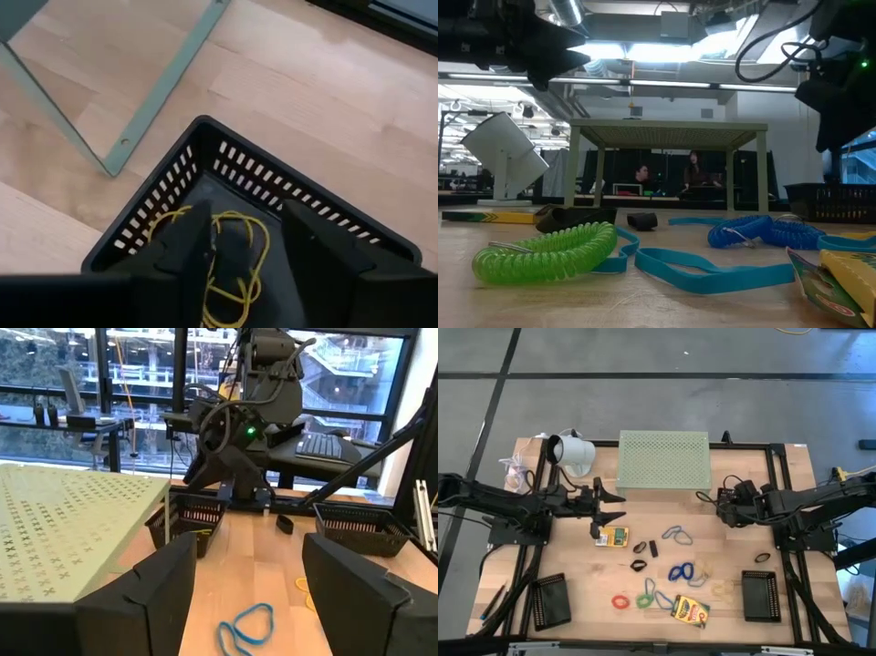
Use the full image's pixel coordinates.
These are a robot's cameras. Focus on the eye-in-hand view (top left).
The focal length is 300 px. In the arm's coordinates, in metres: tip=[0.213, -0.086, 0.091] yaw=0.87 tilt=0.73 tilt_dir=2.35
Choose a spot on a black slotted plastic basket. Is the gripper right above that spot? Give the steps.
Black slotted plastic basket: pixel (160, 205)
Spot straight below the gripper: (224, 242)
Offset right in the picture ≈ -0.043 m
Offset up in the picture ≈ 0.020 m
Picture right, in the arm's axes = (cos(yaw), sin(yaw)) = (cos(0.87), sin(0.87)) = (0.645, 0.764)
Picture up, in the arm's axes = (-sin(yaw), cos(yaw)) = (-0.764, 0.645)
Move = offset right × picture right + offset up × picture up = -0.043 × (0.645, 0.764) + 0.020 × (-0.764, 0.645) = (-0.043, -0.020) m
Target = tip + move = (0.213, -0.086) + (-0.043, -0.020) = (0.170, -0.106) m
Distance to move = √((-0.043)² + (-0.020)²) = 0.047 m
Lined up (within 0.02 m)? 0.047 ≥ 0.02, so no
